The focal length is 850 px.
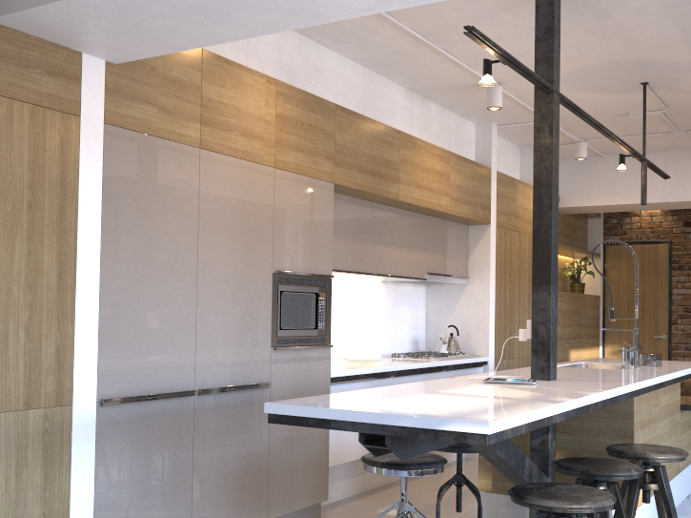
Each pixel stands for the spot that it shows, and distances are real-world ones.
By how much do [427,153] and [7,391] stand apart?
12.5ft

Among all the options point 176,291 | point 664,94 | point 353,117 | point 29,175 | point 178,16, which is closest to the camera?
point 178,16

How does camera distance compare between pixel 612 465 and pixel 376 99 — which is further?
pixel 376 99

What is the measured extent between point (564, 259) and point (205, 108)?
22.4ft

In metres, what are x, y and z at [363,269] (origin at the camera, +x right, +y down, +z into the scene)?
(0.12, 0.07, 5.75)

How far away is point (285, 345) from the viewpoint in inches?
182

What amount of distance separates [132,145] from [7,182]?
67 cm

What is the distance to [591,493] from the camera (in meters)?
2.80

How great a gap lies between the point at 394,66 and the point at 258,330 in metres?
2.23

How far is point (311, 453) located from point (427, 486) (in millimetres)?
1470

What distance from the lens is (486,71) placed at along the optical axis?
3.72 m

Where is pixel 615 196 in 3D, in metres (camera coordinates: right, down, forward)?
(2.73, -0.63, 8.58)

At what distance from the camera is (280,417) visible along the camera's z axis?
2848mm

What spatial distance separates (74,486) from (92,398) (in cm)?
35

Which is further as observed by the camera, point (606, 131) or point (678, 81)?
point (678, 81)

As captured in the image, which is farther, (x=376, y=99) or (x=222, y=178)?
(x=376, y=99)

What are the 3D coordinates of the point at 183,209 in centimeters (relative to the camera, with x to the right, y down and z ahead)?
(-75, -23, 394)

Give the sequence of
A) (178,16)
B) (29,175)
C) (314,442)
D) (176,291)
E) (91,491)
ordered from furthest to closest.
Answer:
(314,442)
(176,291)
(91,491)
(29,175)
(178,16)

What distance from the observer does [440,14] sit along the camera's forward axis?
15.4 feet

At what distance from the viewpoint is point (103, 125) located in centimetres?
353

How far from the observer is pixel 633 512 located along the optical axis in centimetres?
370

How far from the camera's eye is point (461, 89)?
6.22 metres

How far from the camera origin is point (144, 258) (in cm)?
372
